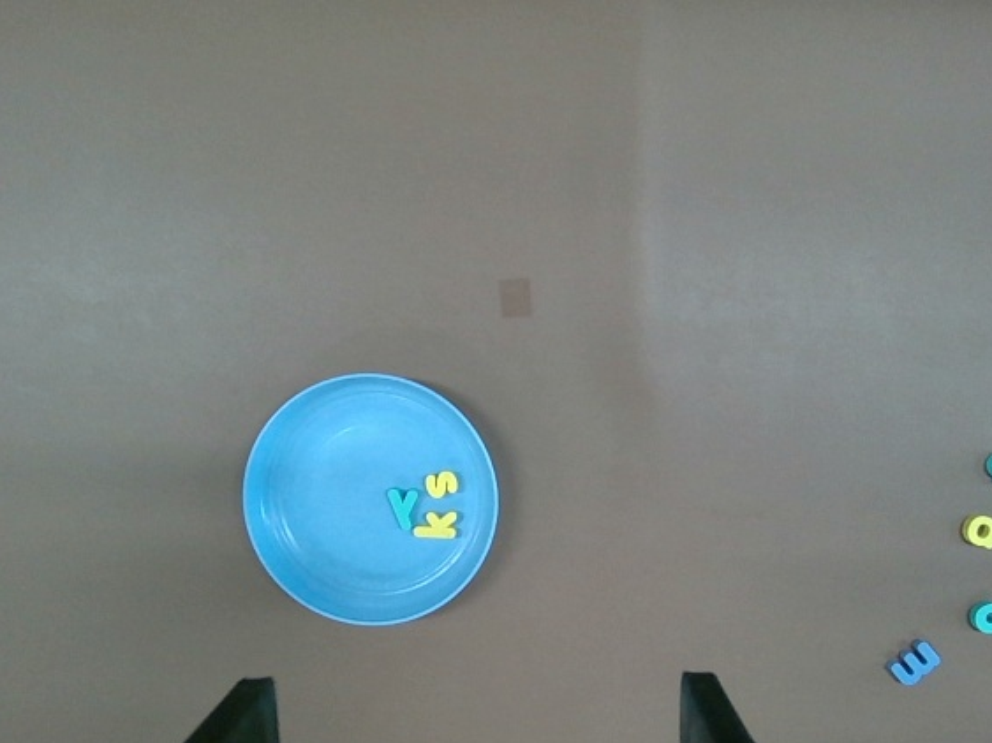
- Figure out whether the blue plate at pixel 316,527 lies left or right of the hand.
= left
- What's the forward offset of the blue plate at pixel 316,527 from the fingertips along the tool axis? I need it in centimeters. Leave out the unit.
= 38.3
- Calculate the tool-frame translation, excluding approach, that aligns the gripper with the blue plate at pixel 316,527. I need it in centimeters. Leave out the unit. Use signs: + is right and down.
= (-15.9, 5.0)
